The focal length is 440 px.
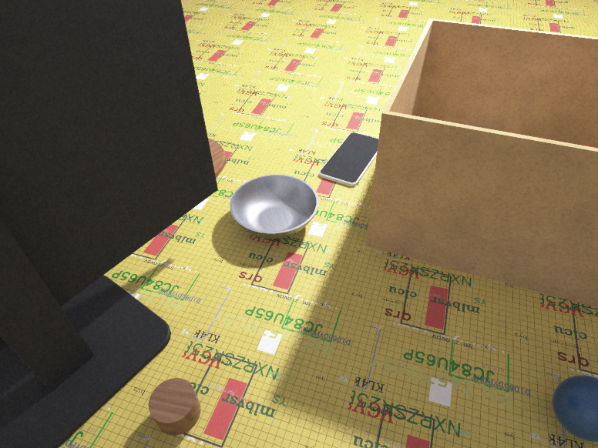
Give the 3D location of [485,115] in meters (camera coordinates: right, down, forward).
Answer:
(0.319, -0.185, 0.758)

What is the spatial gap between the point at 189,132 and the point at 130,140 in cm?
8.3

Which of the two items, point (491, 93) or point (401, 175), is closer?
point (401, 175)

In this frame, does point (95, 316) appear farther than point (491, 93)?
No

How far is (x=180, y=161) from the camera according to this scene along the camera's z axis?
0.543 meters

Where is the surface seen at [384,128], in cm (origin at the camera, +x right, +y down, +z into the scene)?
(9.8, -11.0, 51.0)

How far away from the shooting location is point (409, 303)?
579 mm

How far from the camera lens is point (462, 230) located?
22.29 inches

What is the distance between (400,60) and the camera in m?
1.087

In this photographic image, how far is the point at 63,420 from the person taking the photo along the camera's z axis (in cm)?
47.0

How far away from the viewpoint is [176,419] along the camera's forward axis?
44.6 cm

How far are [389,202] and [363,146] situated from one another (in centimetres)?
26.3

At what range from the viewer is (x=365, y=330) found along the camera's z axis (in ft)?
1.809

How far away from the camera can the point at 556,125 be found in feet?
2.380

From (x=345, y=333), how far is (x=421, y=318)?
0.329ft

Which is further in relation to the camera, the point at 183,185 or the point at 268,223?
the point at 268,223

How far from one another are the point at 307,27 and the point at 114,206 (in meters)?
0.957
